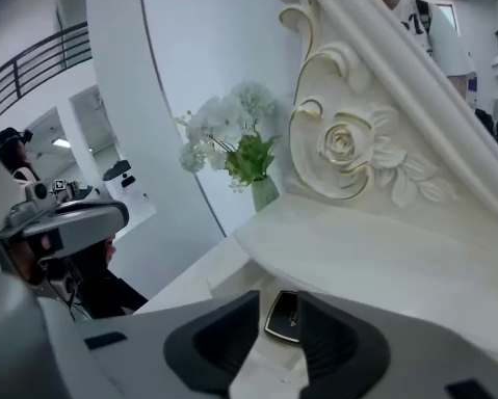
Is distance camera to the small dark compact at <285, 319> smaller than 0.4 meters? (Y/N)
Y
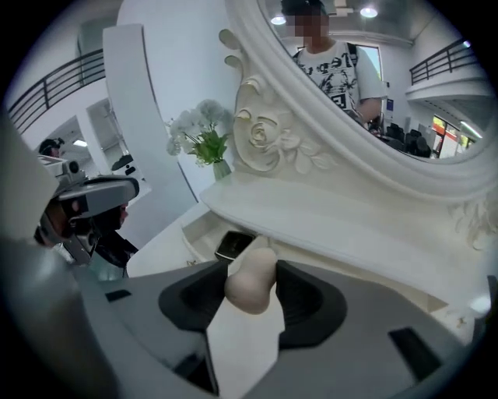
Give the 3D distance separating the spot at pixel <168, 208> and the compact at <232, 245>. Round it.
0.79 meters
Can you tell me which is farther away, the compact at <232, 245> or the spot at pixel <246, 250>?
the compact at <232, 245>
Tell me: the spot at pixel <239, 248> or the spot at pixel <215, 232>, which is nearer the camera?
the spot at pixel <239, 248>
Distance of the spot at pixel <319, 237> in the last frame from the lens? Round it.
0.13 meters
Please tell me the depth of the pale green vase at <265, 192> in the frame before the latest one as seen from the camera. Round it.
0.29 meters
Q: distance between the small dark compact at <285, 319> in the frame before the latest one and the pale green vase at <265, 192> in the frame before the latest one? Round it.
0.21 meters
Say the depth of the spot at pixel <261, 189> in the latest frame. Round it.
0.24 meters
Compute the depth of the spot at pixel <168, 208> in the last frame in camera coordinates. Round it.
0.76 meters
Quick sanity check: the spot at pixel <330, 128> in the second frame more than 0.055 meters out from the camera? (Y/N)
Y
